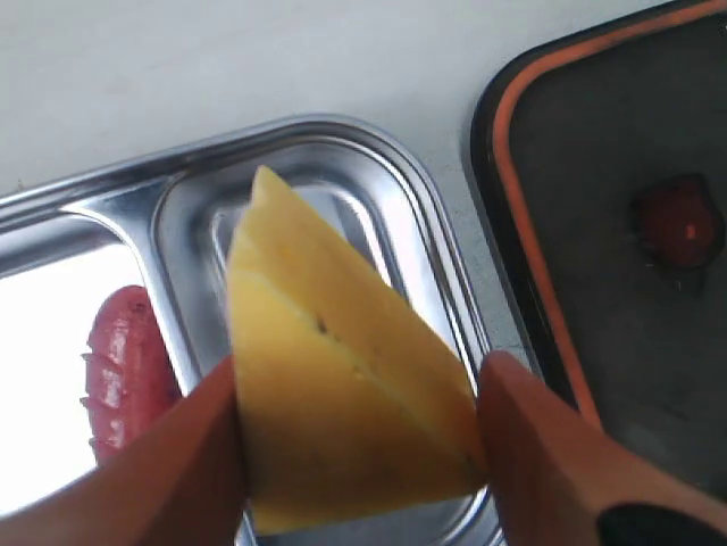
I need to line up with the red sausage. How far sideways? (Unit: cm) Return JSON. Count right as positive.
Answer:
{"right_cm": -7.9}
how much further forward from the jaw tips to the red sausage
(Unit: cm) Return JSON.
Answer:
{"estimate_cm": 6.0}
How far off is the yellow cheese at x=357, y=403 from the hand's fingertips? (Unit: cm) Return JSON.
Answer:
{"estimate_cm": 2.3}
